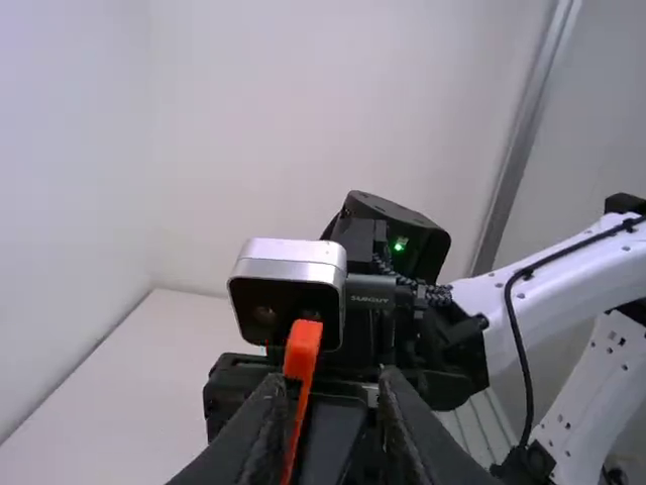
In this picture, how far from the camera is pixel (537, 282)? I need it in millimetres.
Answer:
304 mm
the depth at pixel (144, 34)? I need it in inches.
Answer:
31.4 in
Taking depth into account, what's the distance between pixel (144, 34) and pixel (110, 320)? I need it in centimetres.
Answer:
59.8 cm
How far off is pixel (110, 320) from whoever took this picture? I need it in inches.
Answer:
32.7 in
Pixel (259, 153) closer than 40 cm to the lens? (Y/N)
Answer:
N
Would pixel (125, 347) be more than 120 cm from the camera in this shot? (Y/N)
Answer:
N
